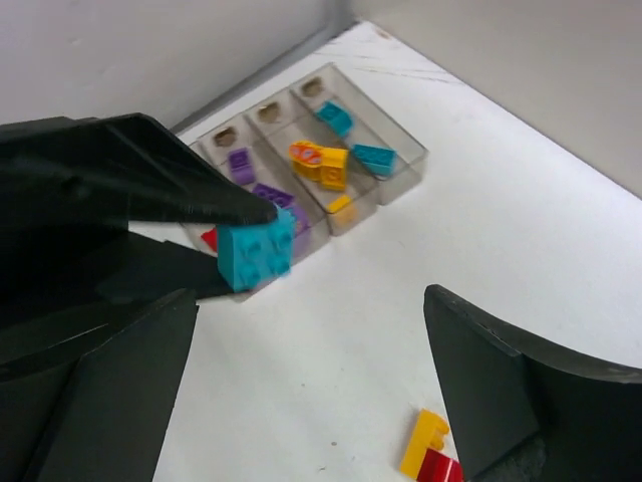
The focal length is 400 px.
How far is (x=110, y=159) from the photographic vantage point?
0.559ft

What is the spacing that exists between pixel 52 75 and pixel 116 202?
575 mm

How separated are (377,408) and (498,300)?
0.620 ft

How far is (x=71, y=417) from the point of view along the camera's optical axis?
0.077m

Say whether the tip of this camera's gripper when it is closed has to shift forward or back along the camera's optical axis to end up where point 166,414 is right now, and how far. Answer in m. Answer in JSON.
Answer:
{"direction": "back", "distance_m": 0.027}

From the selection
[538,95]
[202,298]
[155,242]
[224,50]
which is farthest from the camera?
[224,50]

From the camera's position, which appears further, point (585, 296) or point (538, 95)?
point (538, 95)

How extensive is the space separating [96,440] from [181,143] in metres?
0.140

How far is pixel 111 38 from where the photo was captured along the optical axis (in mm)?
587

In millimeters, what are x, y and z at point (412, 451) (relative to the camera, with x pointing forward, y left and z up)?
(383, -87, -202)

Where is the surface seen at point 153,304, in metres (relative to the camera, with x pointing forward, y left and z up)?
(0.124, 0.053, -0.019)

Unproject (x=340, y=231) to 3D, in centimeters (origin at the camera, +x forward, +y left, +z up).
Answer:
(53.0, -2.3, 1.6)

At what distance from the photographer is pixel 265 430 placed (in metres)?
0.439

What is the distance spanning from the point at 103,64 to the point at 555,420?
0.724m

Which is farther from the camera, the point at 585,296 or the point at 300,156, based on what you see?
the point at 300,156

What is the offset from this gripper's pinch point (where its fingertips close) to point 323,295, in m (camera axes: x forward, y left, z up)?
(0.353, -0.006, -0.046)

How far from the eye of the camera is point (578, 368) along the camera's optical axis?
7.1 centimetres

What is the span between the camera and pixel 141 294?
17.1 centimetres

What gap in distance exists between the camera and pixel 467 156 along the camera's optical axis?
568 millimetres

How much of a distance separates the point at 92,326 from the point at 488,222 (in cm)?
47.5

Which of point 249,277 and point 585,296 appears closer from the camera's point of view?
point 249,277

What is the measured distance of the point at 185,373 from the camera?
48.0cm

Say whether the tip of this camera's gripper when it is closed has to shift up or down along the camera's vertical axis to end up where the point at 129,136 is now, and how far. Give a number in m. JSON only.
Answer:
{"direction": "up", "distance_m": 0.067}

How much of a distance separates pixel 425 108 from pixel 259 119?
26.0 cm

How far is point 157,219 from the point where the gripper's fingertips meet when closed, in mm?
69

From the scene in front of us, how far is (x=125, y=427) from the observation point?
0.097 meters

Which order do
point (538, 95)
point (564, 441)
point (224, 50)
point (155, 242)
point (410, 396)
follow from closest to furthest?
1. point (564, 441)
2. point (155, 242)
3. point (410, 396)
4. point (538, 95)
5. point (224, 50)
